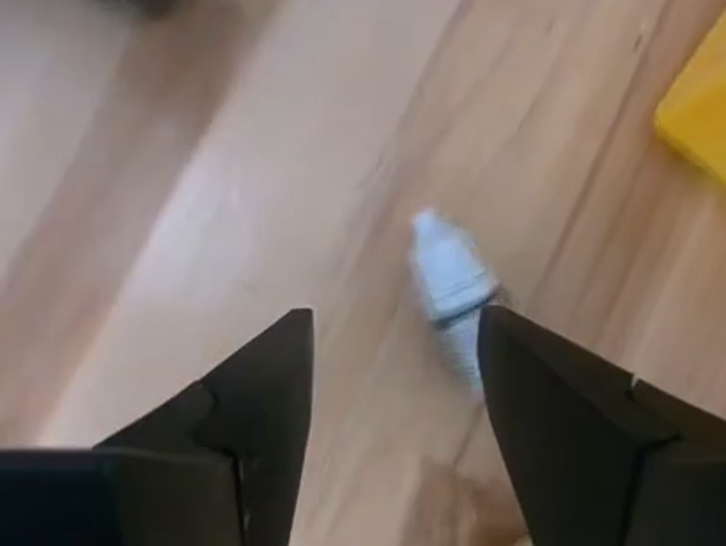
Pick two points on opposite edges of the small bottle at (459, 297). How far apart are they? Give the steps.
Real size ≈ 2.0 cm
Endpoints: (428, 313), (496, 279)
Size in pixels = √((496 − 428)² + (313 − 279)²) = 76 px
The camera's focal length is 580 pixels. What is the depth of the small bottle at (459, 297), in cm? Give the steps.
Depth = focal length × real size / size in pixels = 580 × 2.0 / 76 = 15.3 cm
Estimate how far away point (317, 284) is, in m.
0.151
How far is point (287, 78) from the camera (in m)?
0.154
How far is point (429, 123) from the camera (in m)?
0.156
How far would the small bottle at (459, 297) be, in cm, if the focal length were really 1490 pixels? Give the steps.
Depth = focal length × real size / size in pixels = 1490 × 2.0 / 76 = 39.2 cm
